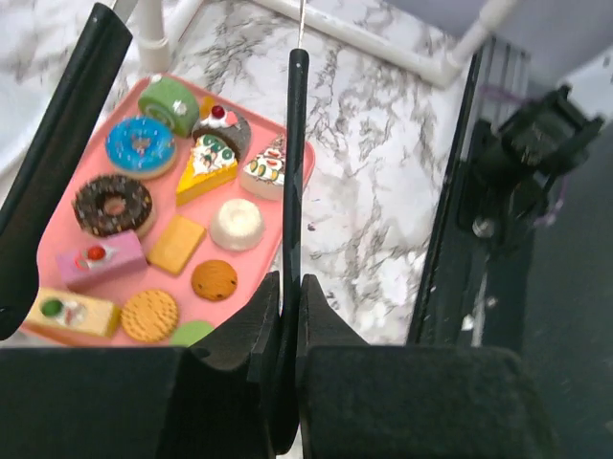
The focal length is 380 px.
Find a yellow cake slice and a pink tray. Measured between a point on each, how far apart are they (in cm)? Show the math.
Yellow cake slice: pixel (212, 167), depth ≈ 37.6 cm
Pink tray: pixel (62, 236), depth ≈ 34.6 cm
Difference in the image plane ≈ 14.9 cm
Depth difference = 37.6 − 34.6 = 3.0 cm
Total distance = √(difference in the image plane² + depth difference²) = √(14.9² + 3.0²) = 15.2 cm
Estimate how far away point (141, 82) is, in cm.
42.5
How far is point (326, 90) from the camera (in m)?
0.512
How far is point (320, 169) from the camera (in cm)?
45.8
